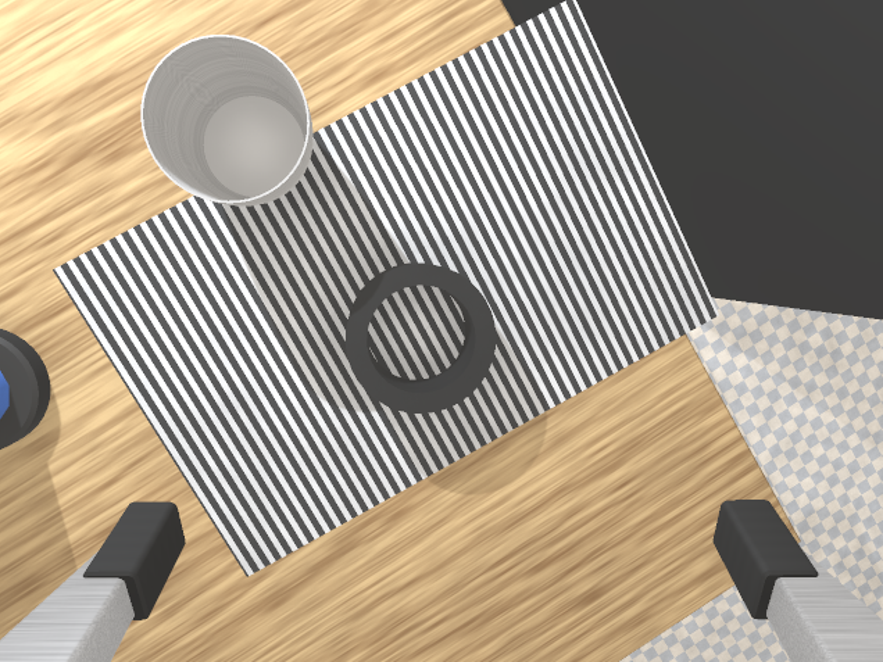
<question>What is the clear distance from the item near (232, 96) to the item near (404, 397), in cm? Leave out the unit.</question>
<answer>8</answer>
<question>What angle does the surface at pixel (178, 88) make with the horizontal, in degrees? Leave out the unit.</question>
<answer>86</answer>
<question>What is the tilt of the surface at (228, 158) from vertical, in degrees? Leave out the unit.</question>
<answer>90</answer>
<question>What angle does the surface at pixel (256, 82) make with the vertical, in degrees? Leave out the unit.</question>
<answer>10</answer>
